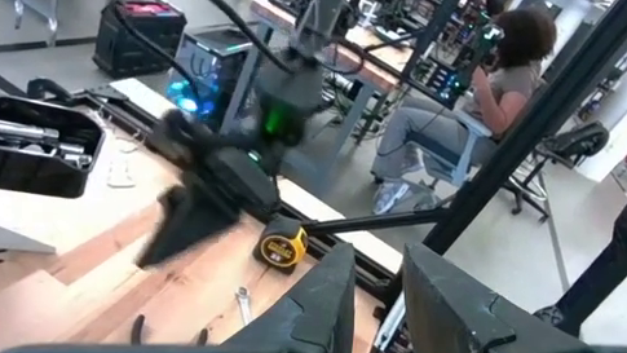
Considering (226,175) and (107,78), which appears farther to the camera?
(107,78)

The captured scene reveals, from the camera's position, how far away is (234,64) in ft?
7.22

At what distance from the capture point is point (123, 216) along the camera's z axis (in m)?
0.69

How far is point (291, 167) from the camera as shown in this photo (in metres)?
2.56

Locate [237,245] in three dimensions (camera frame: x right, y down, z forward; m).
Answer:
(-0.132, 0.121, 0.745)

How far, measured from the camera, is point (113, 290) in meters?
0.58

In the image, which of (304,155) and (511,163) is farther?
(304,155)

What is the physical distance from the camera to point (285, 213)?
2.797 feet

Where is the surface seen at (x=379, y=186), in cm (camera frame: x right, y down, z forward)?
(45.7, 7.2, 284.9)

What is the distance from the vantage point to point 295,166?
8.479 ft

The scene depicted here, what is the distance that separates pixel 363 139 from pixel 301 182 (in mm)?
1011

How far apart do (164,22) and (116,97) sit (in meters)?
1.79

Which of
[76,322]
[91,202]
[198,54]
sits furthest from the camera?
[198,54]

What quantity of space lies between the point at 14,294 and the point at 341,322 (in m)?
0.59

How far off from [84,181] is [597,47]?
62.6cm

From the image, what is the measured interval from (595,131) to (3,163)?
12.954 feet

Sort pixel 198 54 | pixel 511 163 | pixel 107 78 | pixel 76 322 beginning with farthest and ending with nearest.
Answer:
1. pixel 107 78
2. pixel 198 54
3. pixel 511 163
4. pixel 76 322

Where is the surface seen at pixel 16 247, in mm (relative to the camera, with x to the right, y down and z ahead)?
(-384, 93, 567)

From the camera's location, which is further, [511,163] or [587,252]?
[587,252]

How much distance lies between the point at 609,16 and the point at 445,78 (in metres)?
1.58

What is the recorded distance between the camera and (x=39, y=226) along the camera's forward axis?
2.002 ft

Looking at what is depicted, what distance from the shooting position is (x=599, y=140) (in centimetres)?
335.4

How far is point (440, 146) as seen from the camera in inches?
91.45
